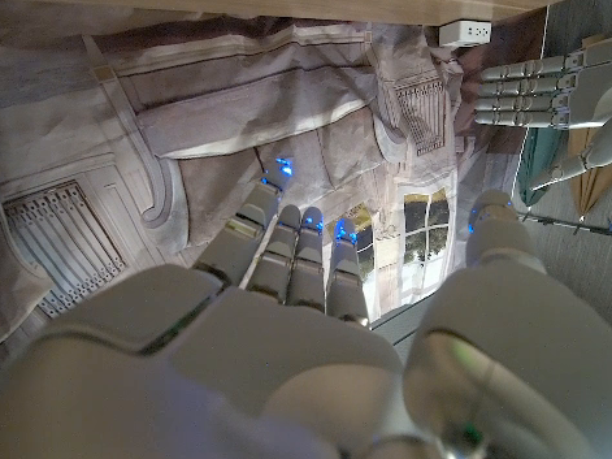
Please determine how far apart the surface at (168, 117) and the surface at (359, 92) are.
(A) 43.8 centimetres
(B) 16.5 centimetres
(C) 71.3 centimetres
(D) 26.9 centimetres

(A)

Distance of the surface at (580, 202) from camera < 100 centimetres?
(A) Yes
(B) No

(B)

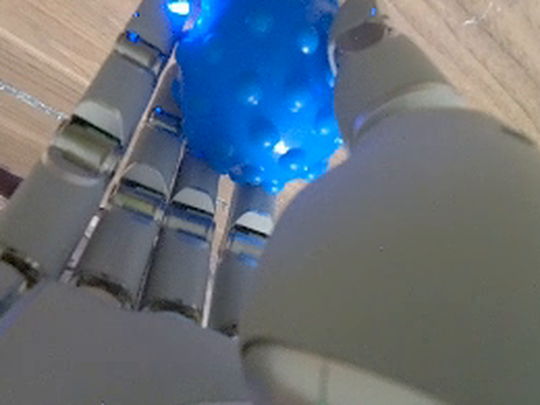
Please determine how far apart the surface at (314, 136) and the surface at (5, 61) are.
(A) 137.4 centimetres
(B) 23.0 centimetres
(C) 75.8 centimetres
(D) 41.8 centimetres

(B)

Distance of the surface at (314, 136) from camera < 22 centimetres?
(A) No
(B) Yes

(B)

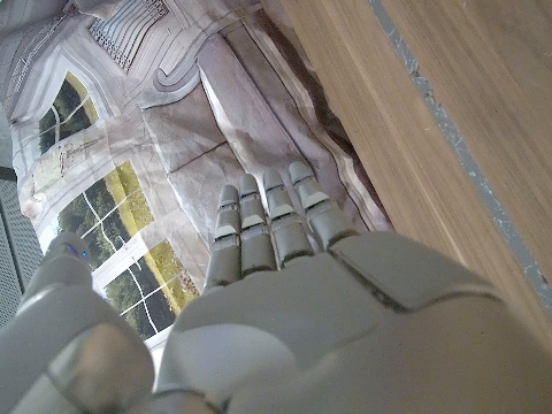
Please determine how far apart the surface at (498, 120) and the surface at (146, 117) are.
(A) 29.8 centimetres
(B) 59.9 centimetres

(B)

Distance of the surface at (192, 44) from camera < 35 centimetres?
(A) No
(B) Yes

(A)

